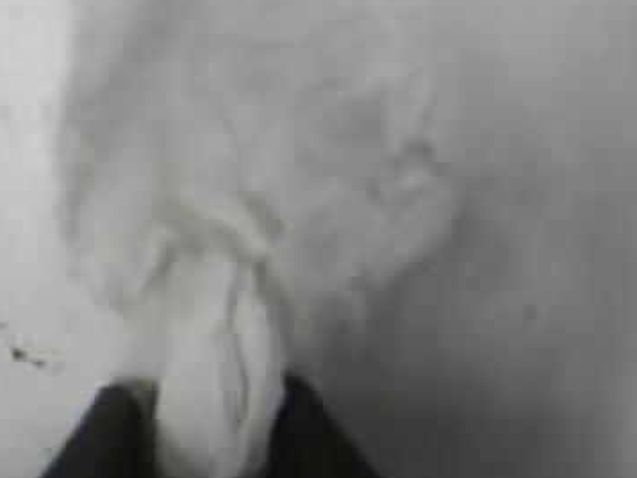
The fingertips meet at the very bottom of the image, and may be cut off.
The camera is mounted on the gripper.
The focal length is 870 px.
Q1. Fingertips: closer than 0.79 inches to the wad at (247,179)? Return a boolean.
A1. False

